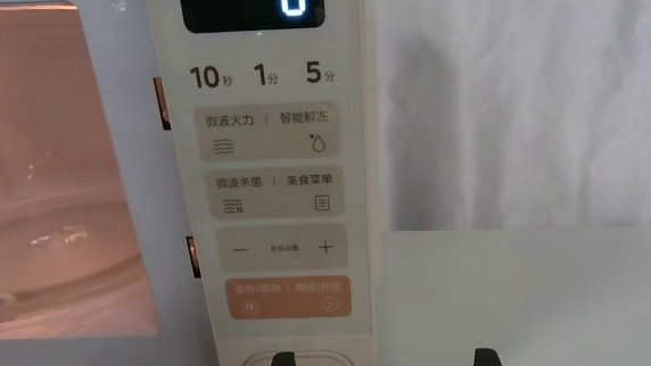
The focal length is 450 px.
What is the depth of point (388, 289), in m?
0.38
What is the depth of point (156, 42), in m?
0.17
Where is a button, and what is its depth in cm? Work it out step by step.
Position in the image: (297, 247)
Opposite edges: (219, 250), (346, 246)
Apparent size = √((346 - 219)² + (250 - 246)²) = 127 px
Physical size ≈ 5.8 cm
Depth = focal length × physical size / apparent size = 450 × 5.8 / 127 = 20.6 cm
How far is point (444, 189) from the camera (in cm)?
56.0
